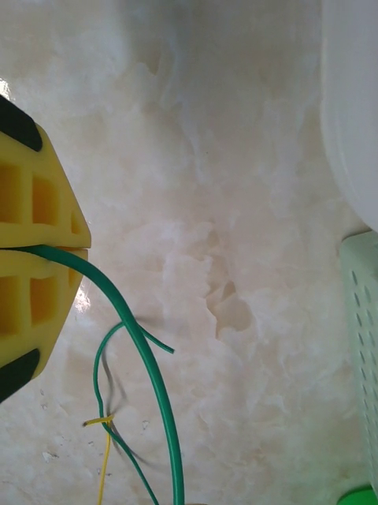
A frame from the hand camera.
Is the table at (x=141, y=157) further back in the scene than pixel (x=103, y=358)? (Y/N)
N.

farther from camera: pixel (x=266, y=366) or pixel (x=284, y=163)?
pixel (x=266, y=366)

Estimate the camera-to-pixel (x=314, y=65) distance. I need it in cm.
14.4

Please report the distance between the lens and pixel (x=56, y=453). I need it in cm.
26.7

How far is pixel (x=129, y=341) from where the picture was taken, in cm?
21.4

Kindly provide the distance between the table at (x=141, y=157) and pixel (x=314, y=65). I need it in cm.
9.4

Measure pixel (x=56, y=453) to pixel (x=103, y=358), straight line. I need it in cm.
12.4

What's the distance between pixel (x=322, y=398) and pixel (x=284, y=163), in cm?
18.6

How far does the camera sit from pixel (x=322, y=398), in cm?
23.8

